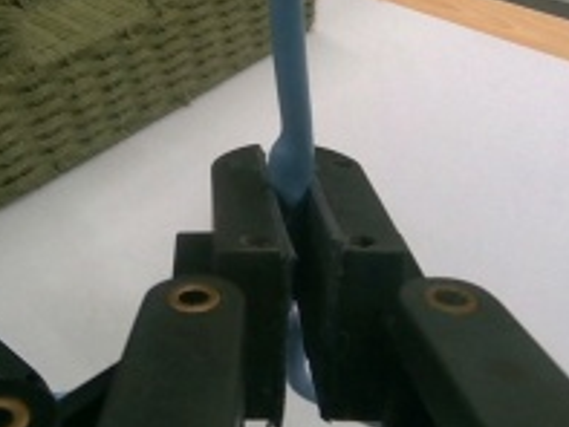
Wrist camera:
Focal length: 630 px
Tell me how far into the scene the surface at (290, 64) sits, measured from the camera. 9 cm
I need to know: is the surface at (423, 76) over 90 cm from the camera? No
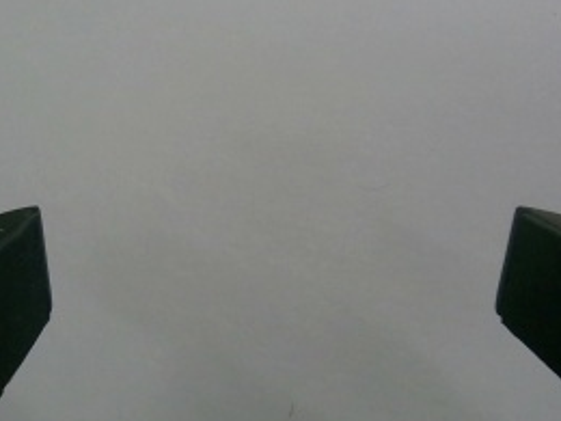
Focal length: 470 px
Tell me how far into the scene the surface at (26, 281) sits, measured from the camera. 8 cm
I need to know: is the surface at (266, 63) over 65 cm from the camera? No
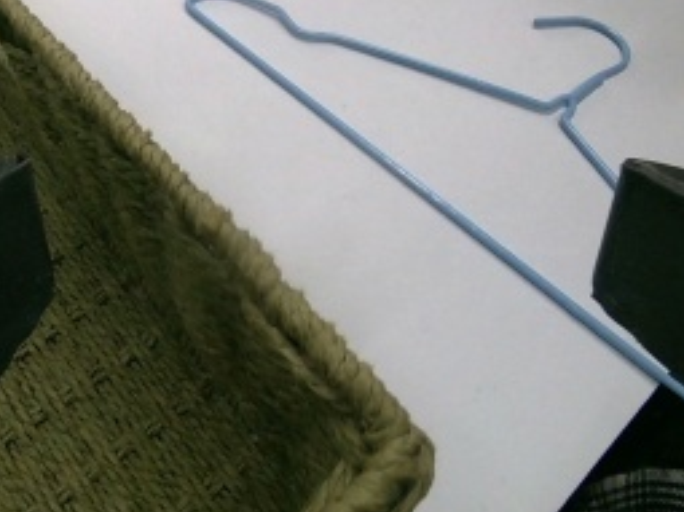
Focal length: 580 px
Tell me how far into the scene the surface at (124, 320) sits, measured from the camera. 22 cm
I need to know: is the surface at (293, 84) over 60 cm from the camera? No
